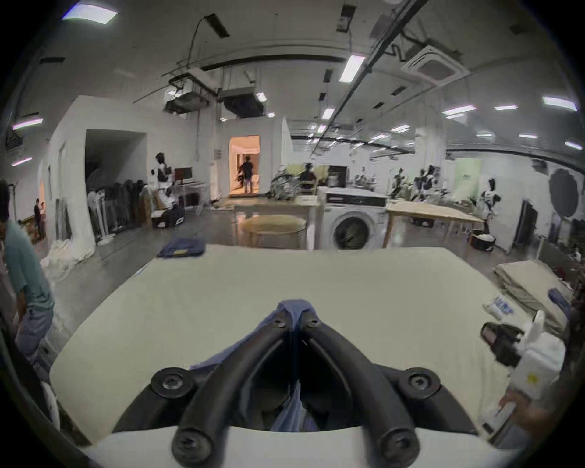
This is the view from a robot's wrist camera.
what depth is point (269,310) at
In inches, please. 21.3 in.
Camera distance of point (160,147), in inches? 138.2 in.
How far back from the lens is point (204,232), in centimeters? 282.1 cm.
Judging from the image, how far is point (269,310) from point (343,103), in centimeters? 663.1 cm.
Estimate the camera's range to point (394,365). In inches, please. 12.9 in.
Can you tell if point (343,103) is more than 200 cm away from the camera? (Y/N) Y.
